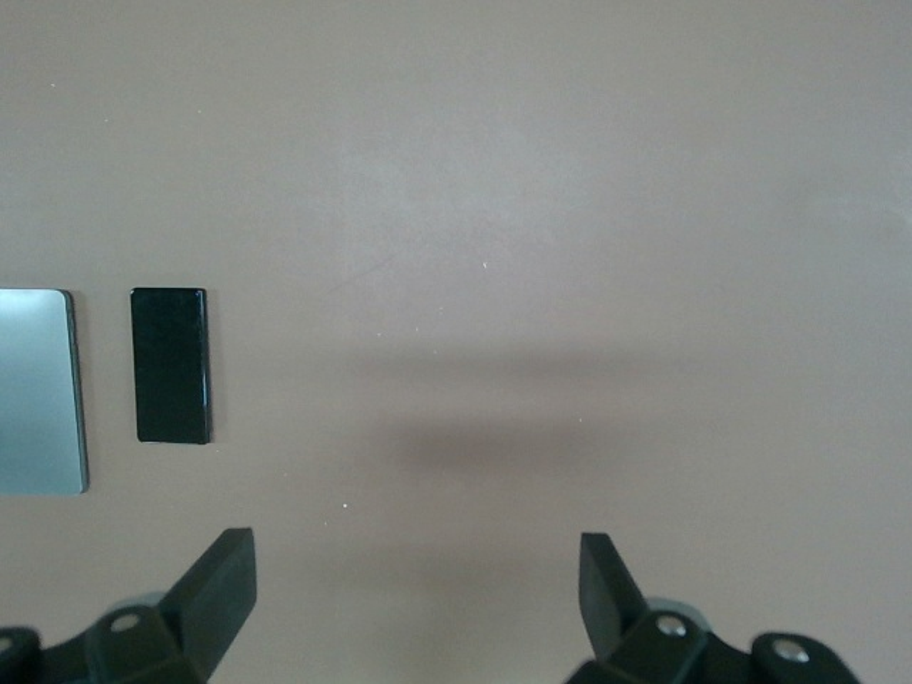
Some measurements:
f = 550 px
**Question:** Quick one: is the phone located at (x=168, y=314) under 3 cm wide? Answer yes or no.
**Answer:** no

**Question:** Please estimate the real-world length of the phone located at (x=168, y=314), taking its longest visible dimension. Measure in centimeters. Number only.
**Answer:** 15.4

**Question:** Work out how far the phone located at (x=168, y=314) is from the camera's viewpoint. Measure in centimeters. Number only.
**Answer:** 53.5

